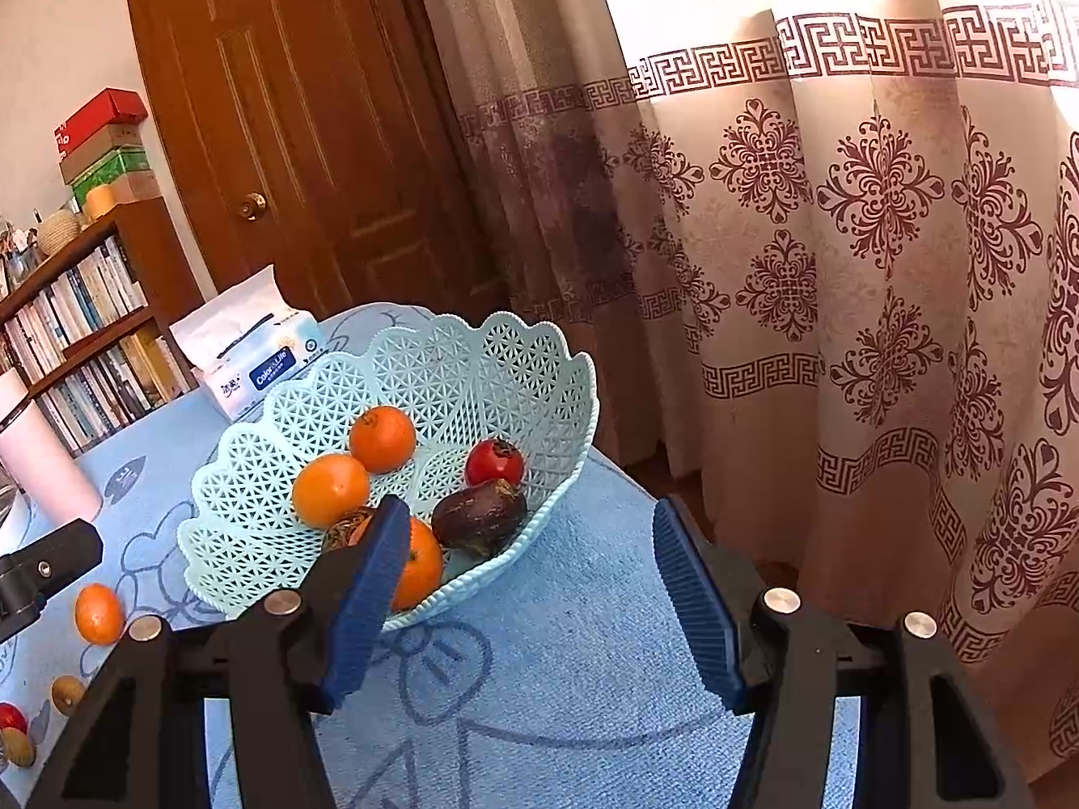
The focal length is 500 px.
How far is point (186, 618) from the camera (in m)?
0.206
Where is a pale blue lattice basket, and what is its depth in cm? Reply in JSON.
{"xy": [508, 380], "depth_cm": 28.2}
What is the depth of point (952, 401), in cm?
33.0
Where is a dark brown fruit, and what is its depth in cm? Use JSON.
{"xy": [476, 519], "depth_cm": 19.0}
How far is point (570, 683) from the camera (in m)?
0.147
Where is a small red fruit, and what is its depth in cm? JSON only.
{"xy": [494, 457], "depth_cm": 22.8}
